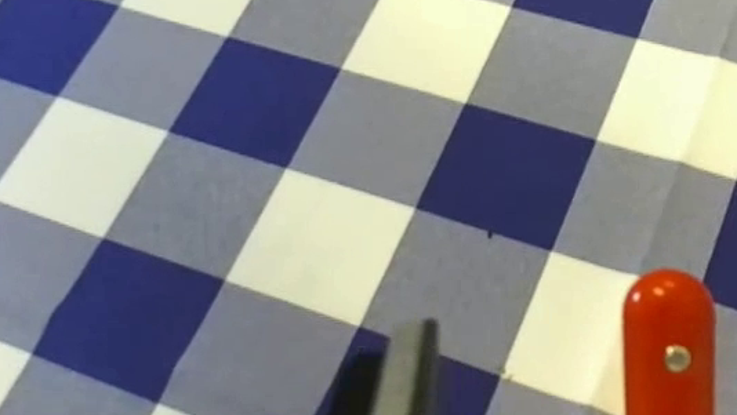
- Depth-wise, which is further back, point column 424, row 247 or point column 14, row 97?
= point column 14, row 97
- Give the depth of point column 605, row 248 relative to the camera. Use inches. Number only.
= 11.3
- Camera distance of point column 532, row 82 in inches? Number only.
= 12.6
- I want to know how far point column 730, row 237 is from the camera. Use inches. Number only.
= 11.0
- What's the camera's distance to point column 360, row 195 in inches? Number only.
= 12.3
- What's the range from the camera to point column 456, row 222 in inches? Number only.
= 11.8
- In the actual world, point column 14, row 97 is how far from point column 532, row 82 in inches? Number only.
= 6.8
